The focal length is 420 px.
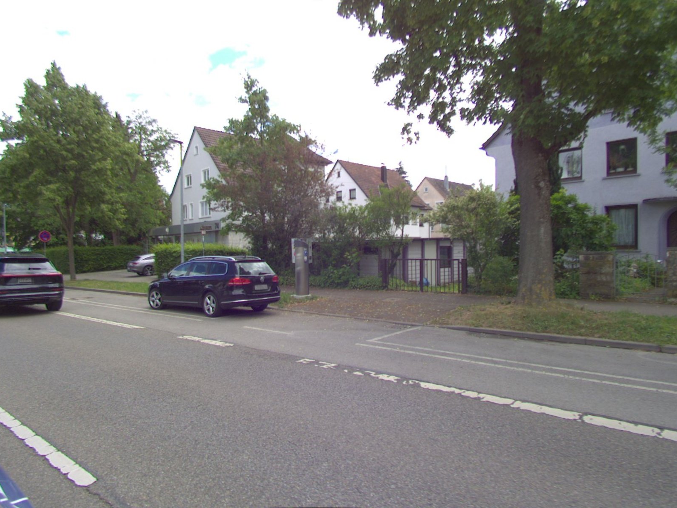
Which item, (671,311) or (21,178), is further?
(21,178)

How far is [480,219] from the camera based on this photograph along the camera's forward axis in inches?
505

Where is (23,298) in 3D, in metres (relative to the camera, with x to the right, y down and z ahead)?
(-7.63, 1.05, 9.89)

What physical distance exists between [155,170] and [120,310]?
29220 mm

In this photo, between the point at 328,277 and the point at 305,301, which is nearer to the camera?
the point at 305,301

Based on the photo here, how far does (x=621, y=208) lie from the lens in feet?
57.3

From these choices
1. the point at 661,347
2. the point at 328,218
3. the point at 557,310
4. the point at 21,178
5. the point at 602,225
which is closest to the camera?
the point at 661,347

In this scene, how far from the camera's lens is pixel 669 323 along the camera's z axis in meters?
7.59

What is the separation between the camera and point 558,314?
8.32 metres

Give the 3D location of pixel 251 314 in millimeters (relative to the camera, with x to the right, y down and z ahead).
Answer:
(-2292, 1556, 11046)

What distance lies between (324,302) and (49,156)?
18.2m

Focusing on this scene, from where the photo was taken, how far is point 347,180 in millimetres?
46497

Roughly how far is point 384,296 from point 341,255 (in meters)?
3.92

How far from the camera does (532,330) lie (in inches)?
316

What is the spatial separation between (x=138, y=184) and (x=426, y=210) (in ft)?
131

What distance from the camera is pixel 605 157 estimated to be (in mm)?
17685

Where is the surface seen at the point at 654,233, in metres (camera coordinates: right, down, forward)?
(11.97, -0.76, 16.57)

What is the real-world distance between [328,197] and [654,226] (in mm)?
12588

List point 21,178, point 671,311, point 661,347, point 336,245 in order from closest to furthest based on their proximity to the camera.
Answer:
point 661,347
point 671,311
point 336,245
point 21,178

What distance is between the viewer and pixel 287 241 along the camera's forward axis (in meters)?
18.4

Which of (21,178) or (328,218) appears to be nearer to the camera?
(328,218)

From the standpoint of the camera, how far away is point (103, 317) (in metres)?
10.6

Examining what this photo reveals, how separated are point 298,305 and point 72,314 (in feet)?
20.4
